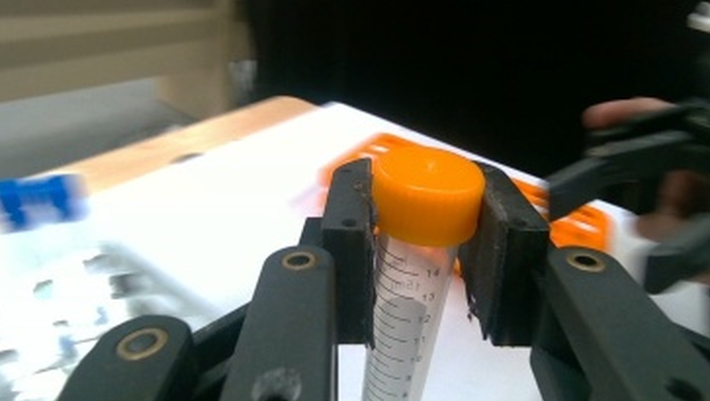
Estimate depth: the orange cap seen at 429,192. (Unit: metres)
0.089
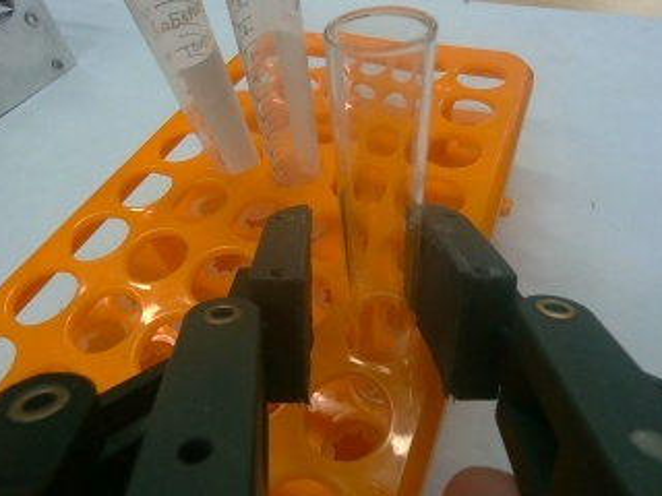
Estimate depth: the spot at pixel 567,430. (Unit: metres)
0.054
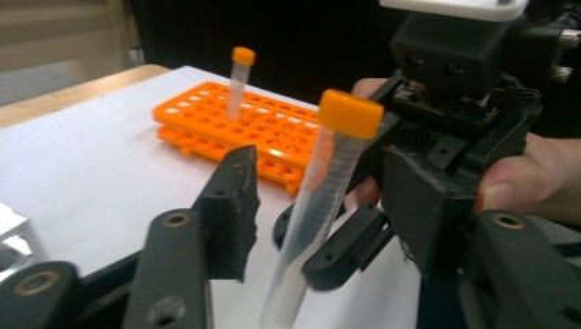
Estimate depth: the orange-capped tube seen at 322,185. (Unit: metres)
0.105
